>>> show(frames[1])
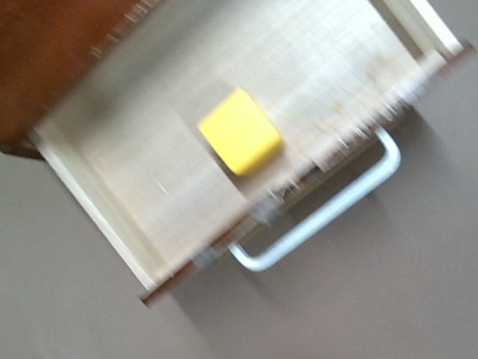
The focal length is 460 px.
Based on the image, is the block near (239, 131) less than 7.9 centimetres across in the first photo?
yes
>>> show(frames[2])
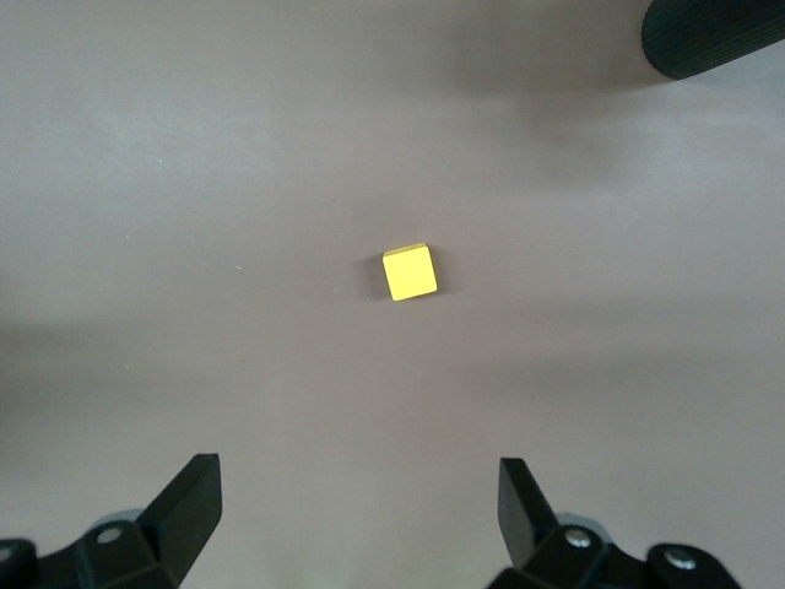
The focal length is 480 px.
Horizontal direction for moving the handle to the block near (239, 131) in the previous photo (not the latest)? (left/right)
left
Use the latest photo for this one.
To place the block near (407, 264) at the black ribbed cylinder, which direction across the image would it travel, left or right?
right
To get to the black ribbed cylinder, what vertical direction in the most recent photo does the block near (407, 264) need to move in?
up
